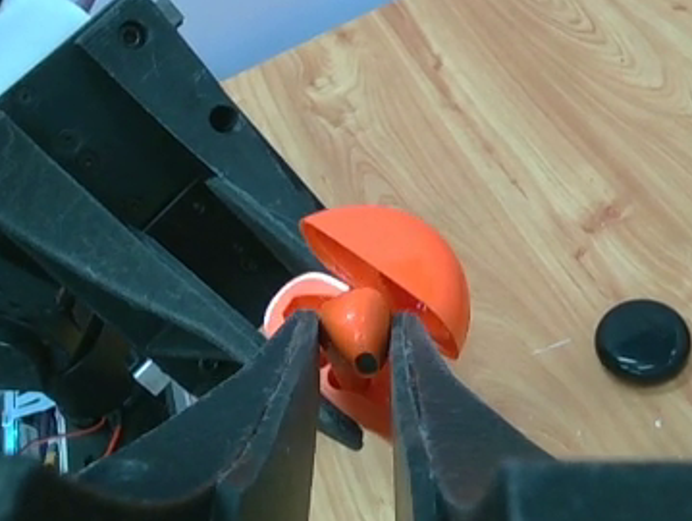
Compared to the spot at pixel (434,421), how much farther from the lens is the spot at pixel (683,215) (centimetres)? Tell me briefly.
About 35.3 cm.

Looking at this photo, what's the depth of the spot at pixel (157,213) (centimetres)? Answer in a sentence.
It's about 22.1 cm away.

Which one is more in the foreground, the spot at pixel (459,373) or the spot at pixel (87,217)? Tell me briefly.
Closer: the spot at pixel (87,217)

